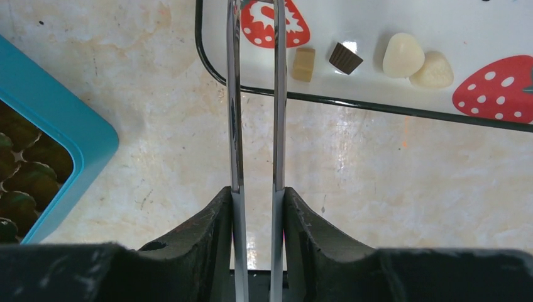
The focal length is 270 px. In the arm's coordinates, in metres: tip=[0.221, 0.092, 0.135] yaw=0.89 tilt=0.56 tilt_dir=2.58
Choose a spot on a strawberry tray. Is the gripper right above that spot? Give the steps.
Strawberry tray: at (476, 31)
Where the gripper would land: (271, 135)
Error right in the image ≈ 0.168 m
Error up in the image ≈ 0.093 m
Image right, in the arm's axes = (cos(yaw), sin(yaw)) = (cos(0.89), sin(0.89)) = (0.629, 0.777)
Image up, in the arm's axes = (-sin(yaw), cos(yaw)) = (-0.777, 0.629)
Move = error right × image right + error up × image up = 0.168 × (0.629, 0.777) + 0.093 × (-0.777, 0.629) = (0.033, 0.189) m
New position = tip + move = (0.221, 0.092) + (0.033, 0.189) = (0.254, 0.281) m
Distance to move = √(0.033² + 0.189²) = 0.192 m
Lined up (within 0.02 m)? 0.192 ≥ 0.02, so no
